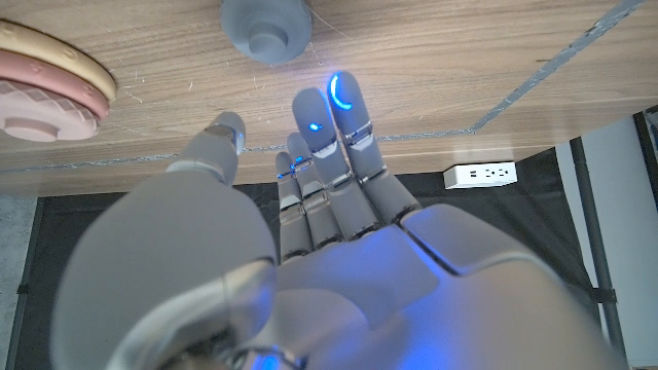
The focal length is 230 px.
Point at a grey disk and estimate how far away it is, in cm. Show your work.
Pixel: (265, 25)
Edges: (224, 32), (311, 32)
Apparent span = 311 - 224 = 87 px
True span ≈ 5.8 cm
Distance from the camera = focal length * true span / apparent span = 230 * 5.8 / 87 = 15.3 cm
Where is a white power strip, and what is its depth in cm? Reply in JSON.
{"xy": [483, 172], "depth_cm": 54.8}
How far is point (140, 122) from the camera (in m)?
0.30
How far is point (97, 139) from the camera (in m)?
0.34
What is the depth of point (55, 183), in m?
0.57
